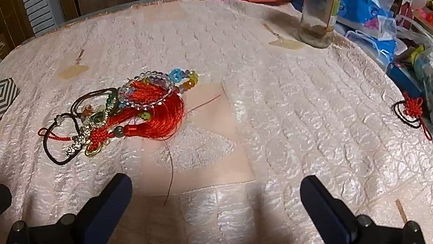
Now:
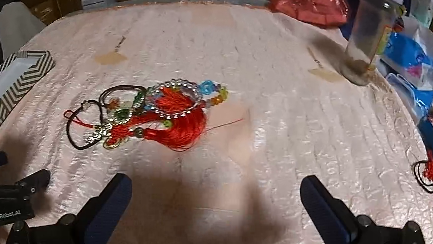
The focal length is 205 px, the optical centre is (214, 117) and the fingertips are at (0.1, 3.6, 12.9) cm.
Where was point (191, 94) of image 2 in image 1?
[163, 83]
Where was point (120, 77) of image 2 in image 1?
[87, 85]
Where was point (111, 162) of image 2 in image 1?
[97, 168]
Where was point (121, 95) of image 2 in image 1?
[93, 102]
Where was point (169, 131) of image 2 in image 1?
[149, 122]
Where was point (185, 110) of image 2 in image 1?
[161, 98]
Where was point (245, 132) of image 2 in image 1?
[224, 107]
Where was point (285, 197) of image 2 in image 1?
[282, 157]
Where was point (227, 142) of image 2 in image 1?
[209, 119]
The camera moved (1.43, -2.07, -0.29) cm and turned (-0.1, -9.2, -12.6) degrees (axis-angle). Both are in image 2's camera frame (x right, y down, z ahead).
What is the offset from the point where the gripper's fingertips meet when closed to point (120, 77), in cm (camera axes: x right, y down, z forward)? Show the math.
Match in image 1: (87, 85)
Lens distortion: too large to triangulate
Depth ≈ 28.9 cm
Right of the camera ≈ -14.6 cm
Down from the camera ≈ -6.3 cm
From the fingertips = (right, down, depth) - fingertips = (-14.6, -6.3, 28.9) - (0.1, 3.6, 12.9) = (-14.7, -9.9, 16.0) cm
Would closing now pinch that exact spot? no
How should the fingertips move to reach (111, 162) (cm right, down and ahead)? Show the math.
Match in image 1: (97, 168)
Lens distortion: too large to triangulate
Depth ≈ 19.0 cm
Right of the camera ≈ -10.6 cm
Down from the camera ≈ 4.7 cm
From the fingertips = (right, down, depth) - fingertips = (-10.6, 4.7, 19.0) - (0.1, 3.6, 12.9) = (-10.7, 1.1, 6.1) cm
Would closing now pinch that exact spot? no
